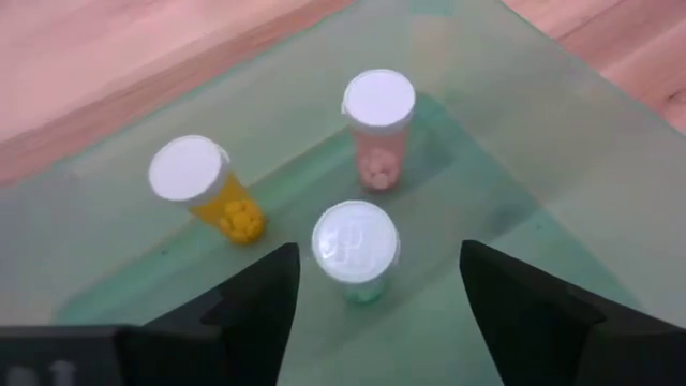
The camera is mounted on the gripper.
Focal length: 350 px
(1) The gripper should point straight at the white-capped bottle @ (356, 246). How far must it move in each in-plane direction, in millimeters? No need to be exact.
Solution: 7 millimetres left, 2 millimetres up
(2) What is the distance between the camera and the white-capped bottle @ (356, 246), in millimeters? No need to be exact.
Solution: about 112 millimetres
